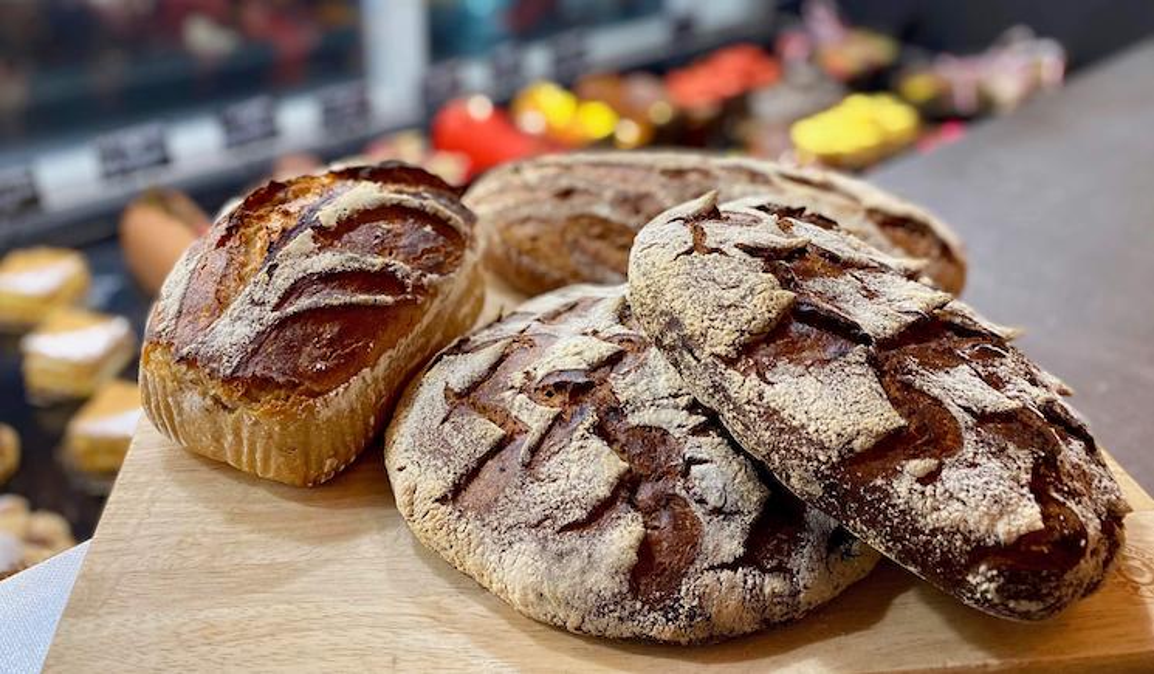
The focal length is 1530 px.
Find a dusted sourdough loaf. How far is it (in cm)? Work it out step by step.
Pixel: (880, 400)
Edges: (652, 223), (1103, 572)
Size in pixels = sqrt((1103 - 652)**2 + (572 - 223)**2) = 570 px
Physical size ~ 29.0 cm
Distance = focal length * physical size / size in pixels = 1530 * 29.0 / 570 = 77.8 cm
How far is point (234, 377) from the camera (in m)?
0.82
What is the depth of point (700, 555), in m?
0.79
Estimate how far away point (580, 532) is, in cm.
79.5
